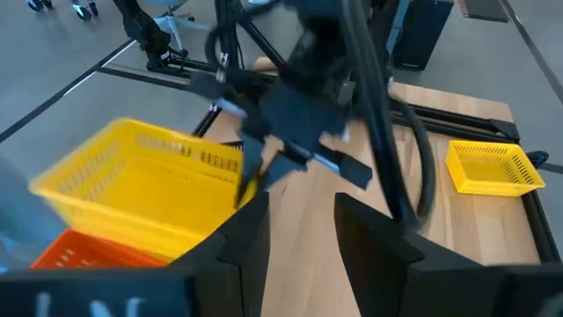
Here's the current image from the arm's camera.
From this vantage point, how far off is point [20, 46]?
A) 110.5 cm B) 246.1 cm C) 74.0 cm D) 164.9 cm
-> B)
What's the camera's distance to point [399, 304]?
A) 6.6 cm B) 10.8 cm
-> A)
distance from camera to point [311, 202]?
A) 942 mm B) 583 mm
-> B)
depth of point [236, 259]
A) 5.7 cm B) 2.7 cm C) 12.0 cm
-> A)
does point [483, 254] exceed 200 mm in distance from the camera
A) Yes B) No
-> A)
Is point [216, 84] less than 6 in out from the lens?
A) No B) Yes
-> A)
